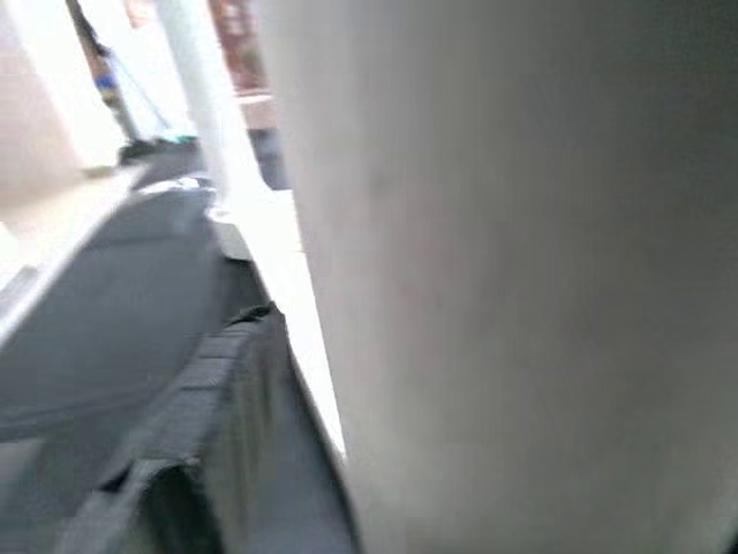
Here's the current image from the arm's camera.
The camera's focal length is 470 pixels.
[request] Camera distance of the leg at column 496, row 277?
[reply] It's 51 mm away.
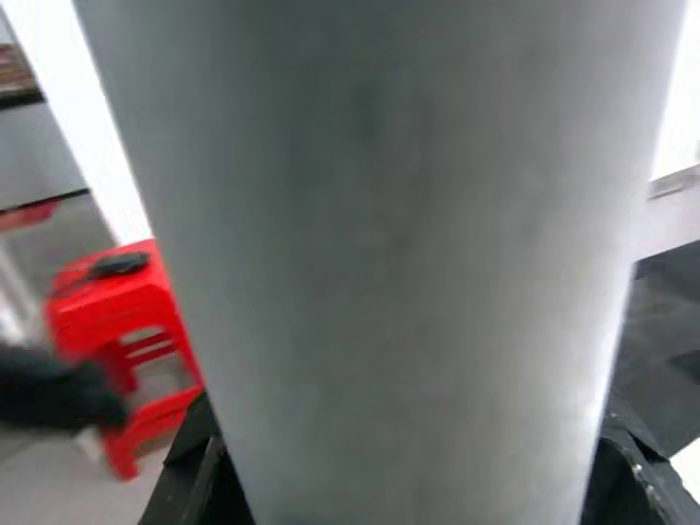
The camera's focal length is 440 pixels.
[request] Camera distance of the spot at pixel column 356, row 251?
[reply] It's 44 mm away.
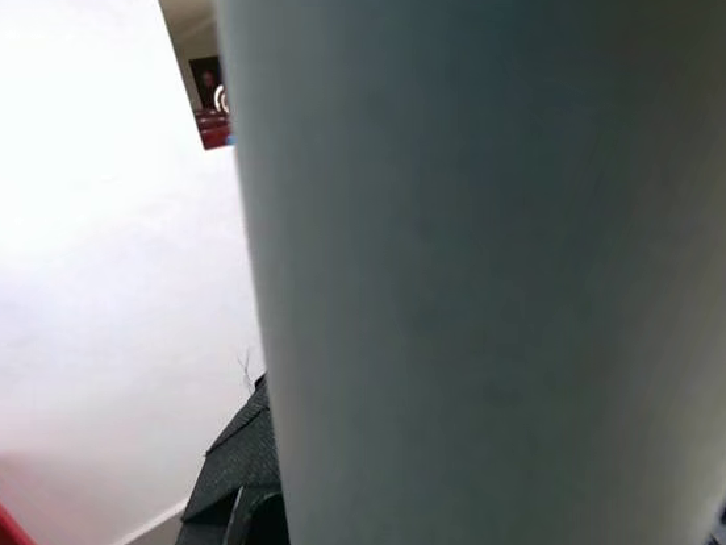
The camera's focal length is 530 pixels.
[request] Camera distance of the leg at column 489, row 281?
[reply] It's 41 mm away.
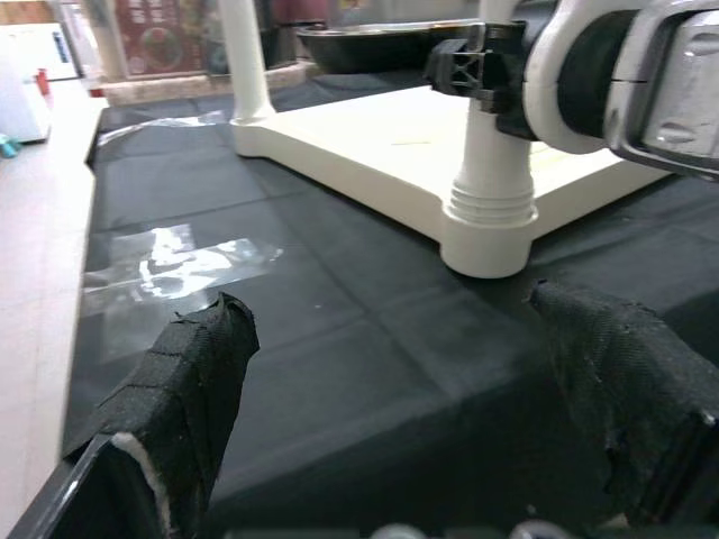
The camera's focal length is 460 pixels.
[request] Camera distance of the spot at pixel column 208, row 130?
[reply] It's 591 mm away.
